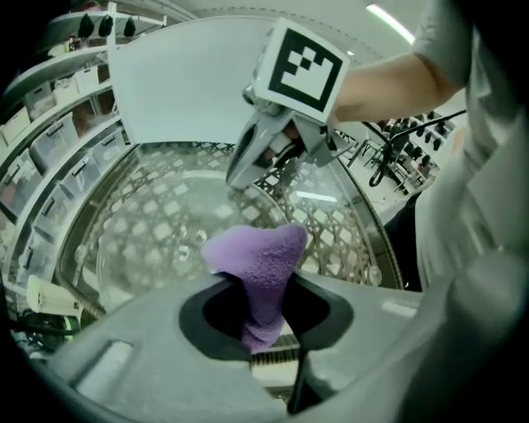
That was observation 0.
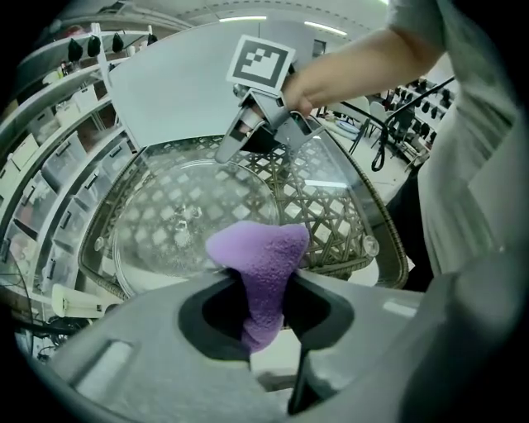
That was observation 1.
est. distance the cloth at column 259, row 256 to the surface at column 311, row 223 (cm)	12.9
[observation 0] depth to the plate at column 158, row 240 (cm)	13.1
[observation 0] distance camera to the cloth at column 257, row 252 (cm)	7.5
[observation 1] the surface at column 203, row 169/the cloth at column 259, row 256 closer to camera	cloth at column 259, row 256
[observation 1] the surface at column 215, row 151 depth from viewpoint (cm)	28.1
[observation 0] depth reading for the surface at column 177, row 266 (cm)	12.0
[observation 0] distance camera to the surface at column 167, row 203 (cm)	16.9
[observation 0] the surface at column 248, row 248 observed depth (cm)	7.6
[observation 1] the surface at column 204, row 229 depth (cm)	16.3
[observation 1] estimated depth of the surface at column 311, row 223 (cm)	17.9
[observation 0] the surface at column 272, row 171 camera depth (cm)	26.0
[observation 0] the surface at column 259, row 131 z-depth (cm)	12.3
